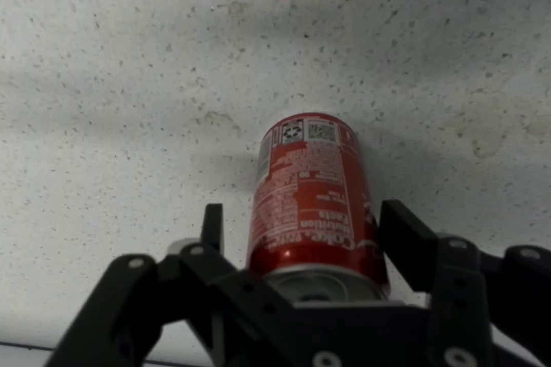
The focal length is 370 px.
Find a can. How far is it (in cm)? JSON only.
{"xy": [315, 255], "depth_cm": 13.3}
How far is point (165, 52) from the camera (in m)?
0.191
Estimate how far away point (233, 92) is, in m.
0.201
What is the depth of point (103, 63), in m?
0.200
